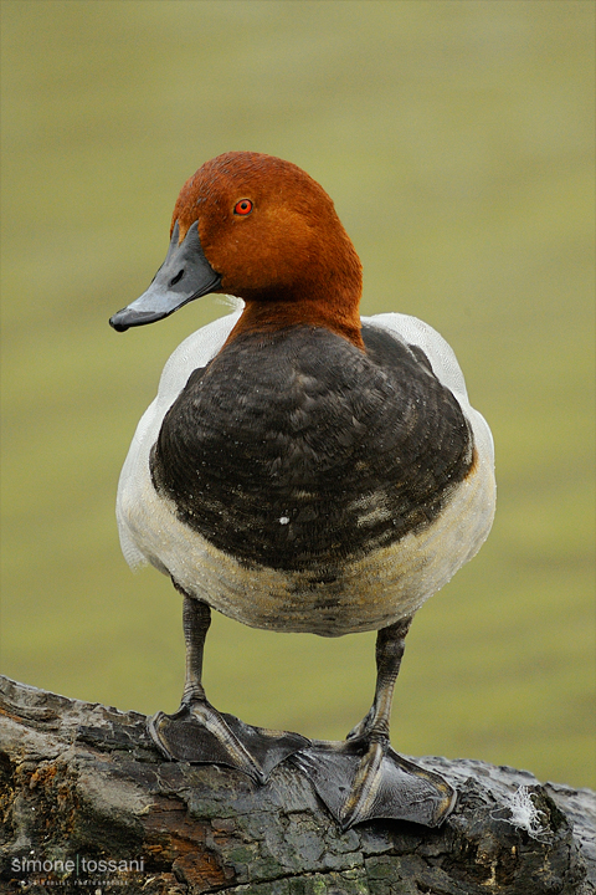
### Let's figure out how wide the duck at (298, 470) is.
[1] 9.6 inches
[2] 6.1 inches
2

